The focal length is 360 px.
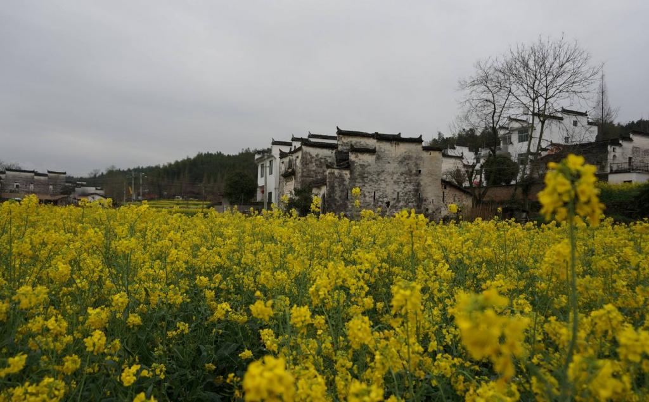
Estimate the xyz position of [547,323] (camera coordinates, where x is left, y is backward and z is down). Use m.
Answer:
(-1.53, -2.49, 0.84)

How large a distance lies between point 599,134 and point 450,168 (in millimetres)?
24275

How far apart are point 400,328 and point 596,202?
4.43ft

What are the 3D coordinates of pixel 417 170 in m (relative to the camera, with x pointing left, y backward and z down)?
(-7.26, -28.06, -2.39)

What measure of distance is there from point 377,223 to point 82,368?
616 cm

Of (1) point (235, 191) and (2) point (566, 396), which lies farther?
(1) point (235, 191)

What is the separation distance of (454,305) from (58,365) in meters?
2.90

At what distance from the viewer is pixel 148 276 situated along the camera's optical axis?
147 inches

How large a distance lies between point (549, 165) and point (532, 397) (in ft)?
4.69

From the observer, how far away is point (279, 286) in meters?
3.66

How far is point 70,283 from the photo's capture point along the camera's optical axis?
156 inches

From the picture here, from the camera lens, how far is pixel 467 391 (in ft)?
8.35

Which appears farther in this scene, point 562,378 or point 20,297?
point 20,297

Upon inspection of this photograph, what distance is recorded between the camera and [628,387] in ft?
4.58

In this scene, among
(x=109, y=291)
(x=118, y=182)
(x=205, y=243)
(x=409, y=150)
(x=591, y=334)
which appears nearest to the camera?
(x=591, y=334)

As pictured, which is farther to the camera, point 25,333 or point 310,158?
point 310,158

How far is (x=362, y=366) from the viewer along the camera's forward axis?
227cm

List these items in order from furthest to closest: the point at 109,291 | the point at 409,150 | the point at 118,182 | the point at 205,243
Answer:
1. the point at 118,182
2. the point at 409,150
3. the point at 205,243
4. the point at 109,291

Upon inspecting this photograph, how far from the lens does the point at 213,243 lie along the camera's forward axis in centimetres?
583

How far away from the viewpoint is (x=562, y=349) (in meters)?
2.14

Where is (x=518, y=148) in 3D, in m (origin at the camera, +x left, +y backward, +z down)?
(-25.75, -47.91, -7.01)

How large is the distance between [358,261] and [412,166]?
25359 mm

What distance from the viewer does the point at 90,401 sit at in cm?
244
